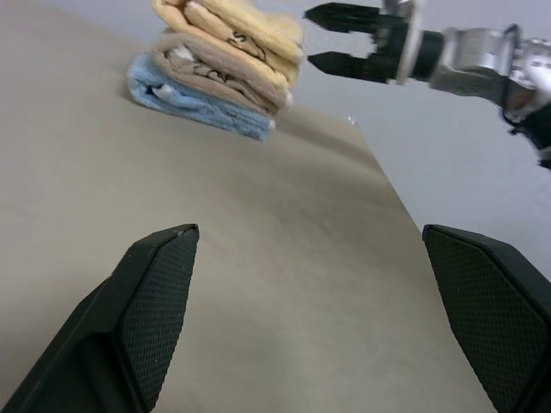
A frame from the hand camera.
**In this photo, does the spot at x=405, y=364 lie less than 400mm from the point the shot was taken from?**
yes

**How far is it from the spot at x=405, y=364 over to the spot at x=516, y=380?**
approximately 158mm

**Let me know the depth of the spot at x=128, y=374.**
approximately 62mm

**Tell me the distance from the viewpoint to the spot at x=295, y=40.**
approximately 365mm

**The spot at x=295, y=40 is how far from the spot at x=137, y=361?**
approximately 370mm

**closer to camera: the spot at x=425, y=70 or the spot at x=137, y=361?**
the spot at x=137, y=361

